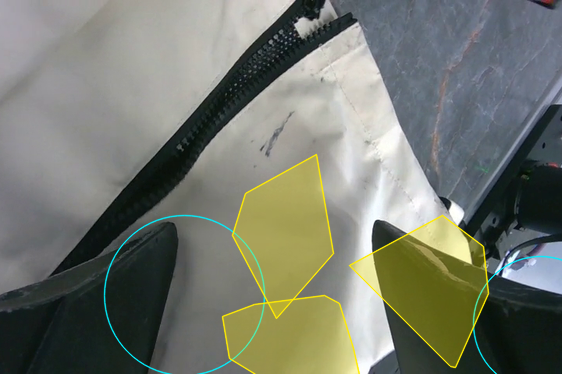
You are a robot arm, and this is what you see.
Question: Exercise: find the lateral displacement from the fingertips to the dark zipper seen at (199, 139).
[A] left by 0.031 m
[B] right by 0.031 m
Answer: [A]

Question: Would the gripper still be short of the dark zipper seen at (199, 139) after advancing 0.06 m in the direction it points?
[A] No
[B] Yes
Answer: [A]

